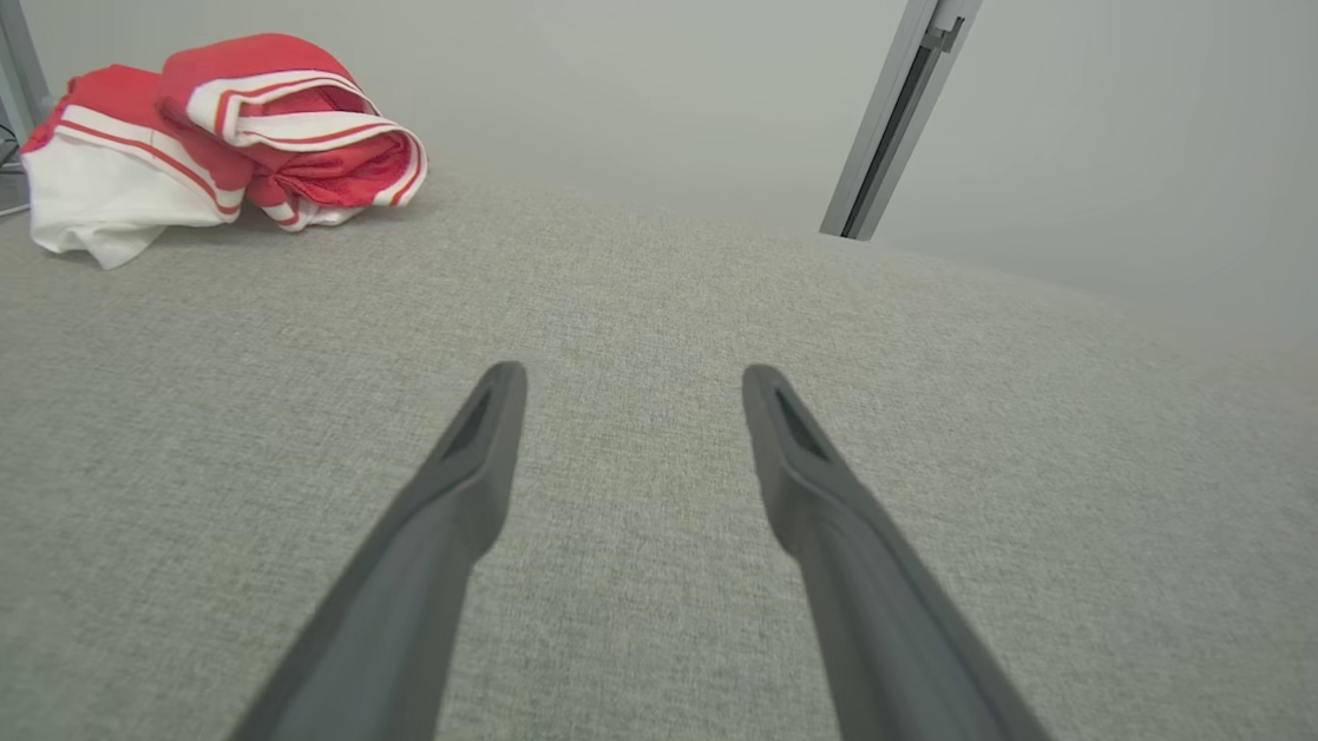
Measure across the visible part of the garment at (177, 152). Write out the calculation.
Real size ≈ 17.3 cm
Edge pixels: (30, 181), (377, 114)
Apparent size = sqrt((377 - 30)^2 + (181 - 114)^2) = 353 px
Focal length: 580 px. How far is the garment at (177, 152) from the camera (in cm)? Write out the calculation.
Distance = focal length * real size / apparent size = 580 * 17.3 / 353 = 28.4 cm
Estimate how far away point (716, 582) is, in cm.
17.8
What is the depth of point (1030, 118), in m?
0.649
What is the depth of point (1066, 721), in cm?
16.2
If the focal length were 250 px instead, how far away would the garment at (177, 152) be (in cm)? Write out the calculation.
Distance = focal length * real size / apparent size = 250 * 17.3 / 353 = 12.3 cm
